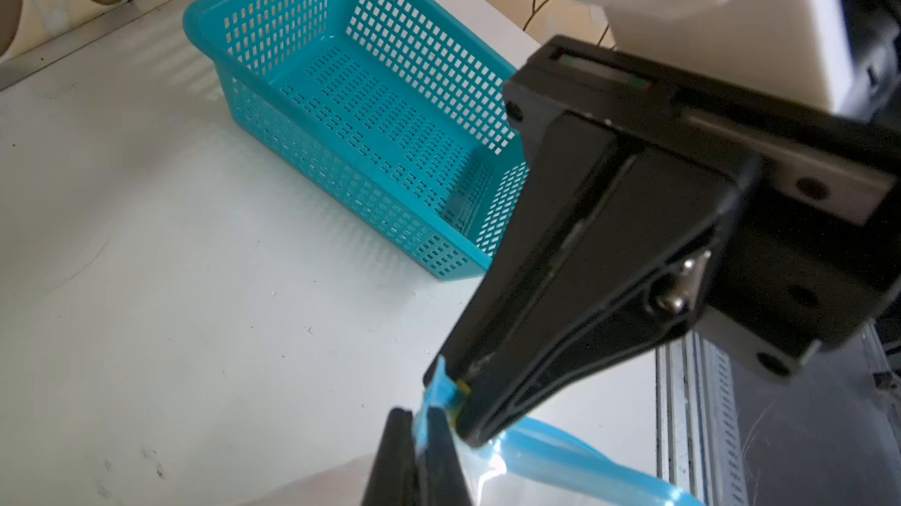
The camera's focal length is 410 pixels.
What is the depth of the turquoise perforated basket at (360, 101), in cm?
46.3
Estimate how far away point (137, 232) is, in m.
0.32
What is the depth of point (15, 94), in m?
0.33
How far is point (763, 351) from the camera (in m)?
0.11
